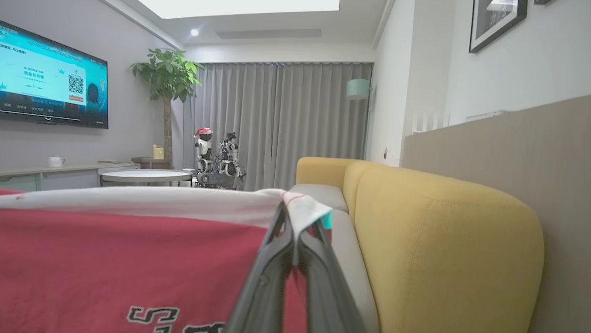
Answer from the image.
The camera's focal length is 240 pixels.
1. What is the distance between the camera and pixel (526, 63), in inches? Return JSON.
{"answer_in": 40.1}
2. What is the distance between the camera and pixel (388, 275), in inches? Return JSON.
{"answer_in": 24.9}
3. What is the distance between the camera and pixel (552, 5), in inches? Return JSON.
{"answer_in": 35.2}
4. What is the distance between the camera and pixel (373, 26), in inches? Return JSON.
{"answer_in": 129.9}
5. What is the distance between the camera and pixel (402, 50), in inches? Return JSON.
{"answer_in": 81.4}
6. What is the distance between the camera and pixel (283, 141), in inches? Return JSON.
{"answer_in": 157.5}
